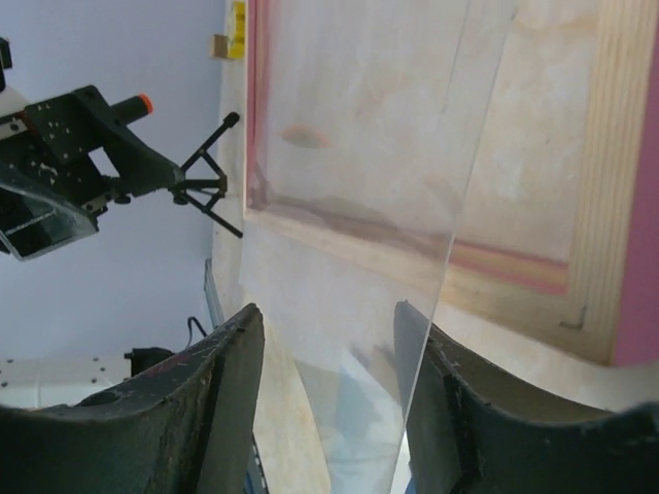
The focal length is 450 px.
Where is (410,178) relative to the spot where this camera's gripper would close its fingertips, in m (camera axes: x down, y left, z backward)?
(-0.056, -0.040, -0.072)

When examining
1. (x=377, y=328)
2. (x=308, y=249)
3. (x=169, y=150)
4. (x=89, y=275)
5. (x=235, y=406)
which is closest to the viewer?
(x=235, y=406)

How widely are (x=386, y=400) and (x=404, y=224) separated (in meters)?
0.10

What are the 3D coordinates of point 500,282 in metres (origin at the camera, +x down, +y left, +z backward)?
(0.011, -0.053, -0.137)

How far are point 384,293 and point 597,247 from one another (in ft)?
0.48

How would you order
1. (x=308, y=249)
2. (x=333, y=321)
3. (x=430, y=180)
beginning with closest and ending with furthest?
1. (x=430, y=180)
2. (x=333, y=321)
3. (x=308, y=249)

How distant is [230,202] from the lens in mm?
680

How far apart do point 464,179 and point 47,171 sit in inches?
13.46

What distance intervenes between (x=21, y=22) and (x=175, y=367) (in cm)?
80.2

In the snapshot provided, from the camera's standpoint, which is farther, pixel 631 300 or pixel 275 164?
pixel 275 164

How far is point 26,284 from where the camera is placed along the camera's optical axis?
2.786ft

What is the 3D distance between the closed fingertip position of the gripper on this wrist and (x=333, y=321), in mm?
172

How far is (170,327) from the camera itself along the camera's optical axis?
3.290ft

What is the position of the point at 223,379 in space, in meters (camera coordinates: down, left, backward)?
(0.027, 0.022, -0.092)

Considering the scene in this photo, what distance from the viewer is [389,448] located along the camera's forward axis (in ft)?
0.78

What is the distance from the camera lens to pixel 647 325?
10.7 cm

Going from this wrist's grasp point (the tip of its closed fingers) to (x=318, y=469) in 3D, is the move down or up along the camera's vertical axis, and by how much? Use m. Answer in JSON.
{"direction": "down", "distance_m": 0.155}

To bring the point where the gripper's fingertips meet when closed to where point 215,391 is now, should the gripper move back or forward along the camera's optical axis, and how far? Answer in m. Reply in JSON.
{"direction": "back", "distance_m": 0.062}

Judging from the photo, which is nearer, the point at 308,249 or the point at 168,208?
the point at 308,249

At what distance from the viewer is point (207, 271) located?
944 mm

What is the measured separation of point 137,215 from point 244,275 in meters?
0.38

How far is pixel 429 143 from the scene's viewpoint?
8.06 inches

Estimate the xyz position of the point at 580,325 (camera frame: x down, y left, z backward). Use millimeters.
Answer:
(20, -64, -111)

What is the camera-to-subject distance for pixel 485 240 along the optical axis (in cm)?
17.1

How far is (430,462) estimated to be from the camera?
9.1cm

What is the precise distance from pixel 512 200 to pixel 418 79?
3.39 inches
